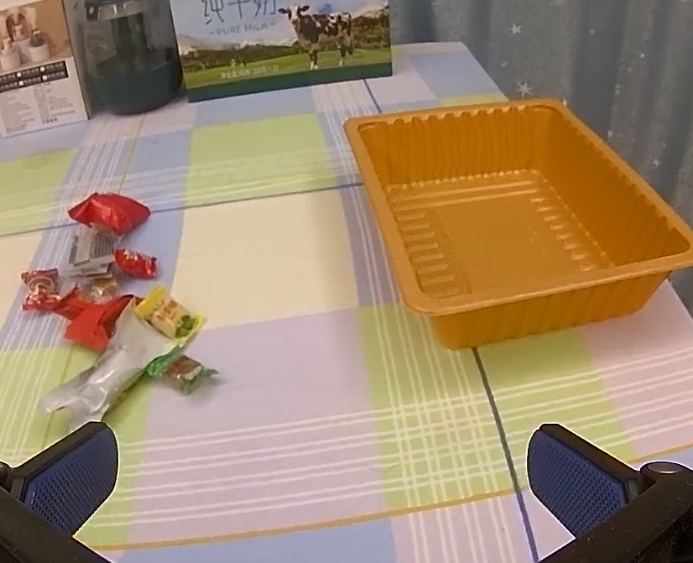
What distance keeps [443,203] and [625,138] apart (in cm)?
85.5

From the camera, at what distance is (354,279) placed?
48.7 centimetres

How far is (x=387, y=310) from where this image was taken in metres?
0.458

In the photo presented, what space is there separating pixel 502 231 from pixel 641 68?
0.827m

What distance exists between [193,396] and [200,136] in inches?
15.46

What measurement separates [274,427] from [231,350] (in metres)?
0.079

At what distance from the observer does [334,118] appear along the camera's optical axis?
70.9cm

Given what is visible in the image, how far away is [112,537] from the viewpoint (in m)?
0.320

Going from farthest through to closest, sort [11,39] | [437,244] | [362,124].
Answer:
[11,39], [362,124], [437,244]

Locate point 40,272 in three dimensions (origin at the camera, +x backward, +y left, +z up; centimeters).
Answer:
(-50.3, 26.5, 0.8)

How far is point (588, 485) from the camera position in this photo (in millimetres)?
101

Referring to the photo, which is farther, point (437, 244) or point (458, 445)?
point (437, 244)

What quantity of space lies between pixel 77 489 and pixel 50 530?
0.110 feet

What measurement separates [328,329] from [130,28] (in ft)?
1.698

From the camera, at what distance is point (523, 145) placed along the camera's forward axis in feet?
1.913

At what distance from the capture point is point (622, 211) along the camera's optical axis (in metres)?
0.464

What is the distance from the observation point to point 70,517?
0.096 meters

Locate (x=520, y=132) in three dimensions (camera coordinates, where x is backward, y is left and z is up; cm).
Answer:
(-57.8, -16.8, 14.3)

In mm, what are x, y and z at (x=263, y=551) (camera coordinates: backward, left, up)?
(-314, 44, -145)

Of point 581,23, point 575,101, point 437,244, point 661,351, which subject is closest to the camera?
point 661,351

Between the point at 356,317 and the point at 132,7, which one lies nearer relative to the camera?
the point at 356,317

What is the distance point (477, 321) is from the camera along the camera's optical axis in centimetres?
39.1

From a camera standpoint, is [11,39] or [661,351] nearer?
[661,351]
